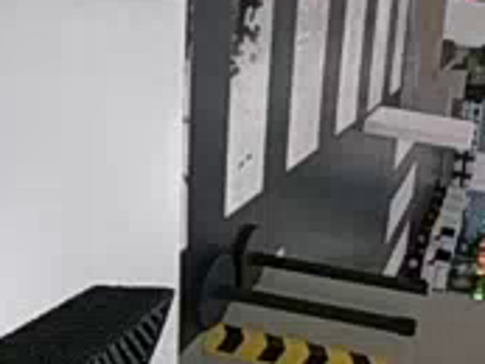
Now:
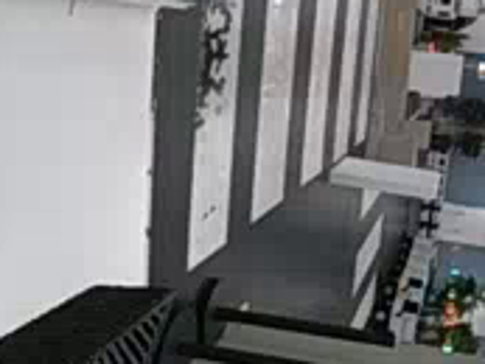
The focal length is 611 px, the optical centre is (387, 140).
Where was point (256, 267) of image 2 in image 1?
[291, 214]
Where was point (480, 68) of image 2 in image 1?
out of view
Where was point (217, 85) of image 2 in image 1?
[251, 33]
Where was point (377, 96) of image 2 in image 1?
[412, 45]
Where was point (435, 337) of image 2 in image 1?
[467, 285]
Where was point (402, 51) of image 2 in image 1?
out of view
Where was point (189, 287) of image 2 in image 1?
[226, 231]
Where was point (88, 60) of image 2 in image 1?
[119, 5]
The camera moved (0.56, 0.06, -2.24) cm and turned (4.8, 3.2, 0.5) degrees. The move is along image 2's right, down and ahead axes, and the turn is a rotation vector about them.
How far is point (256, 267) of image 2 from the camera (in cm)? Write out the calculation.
Same point in image 1: (291, 214)
Lens distortion: small
With the camera's turn undone = (291, 214) rotated by (-4.8, -3.2, -0.5) degrees = (255, 269)
Shift in y = 269 - 267 = 2 px, too small to triangulate
Estimated depth ≈ 348.1 cm
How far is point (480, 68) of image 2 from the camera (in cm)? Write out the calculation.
Same point in image 1: out of view, so can't triangulate
Estimated depth ≈ 1227.5 cm
